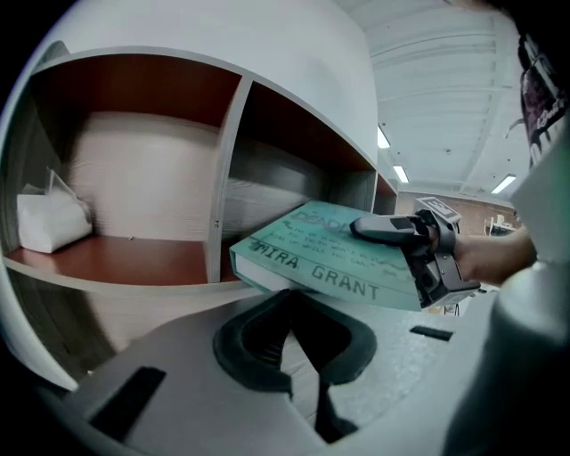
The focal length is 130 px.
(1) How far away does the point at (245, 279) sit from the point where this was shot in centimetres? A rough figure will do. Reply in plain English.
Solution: Around 13 cm.
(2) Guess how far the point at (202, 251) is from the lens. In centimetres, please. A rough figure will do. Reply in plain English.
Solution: 17 cm or so.
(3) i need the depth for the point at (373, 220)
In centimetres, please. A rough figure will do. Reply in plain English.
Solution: It's about 15 cm away.
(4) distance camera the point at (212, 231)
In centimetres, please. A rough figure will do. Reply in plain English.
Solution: 11 cm from the camera.
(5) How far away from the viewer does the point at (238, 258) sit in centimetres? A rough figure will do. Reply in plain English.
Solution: That's 12 cm.
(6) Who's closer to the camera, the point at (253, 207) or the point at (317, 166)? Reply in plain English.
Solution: The point at (253, 207) is closer.
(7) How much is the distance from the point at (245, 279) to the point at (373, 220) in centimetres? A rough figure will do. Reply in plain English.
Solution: Straight line: 16 cm.
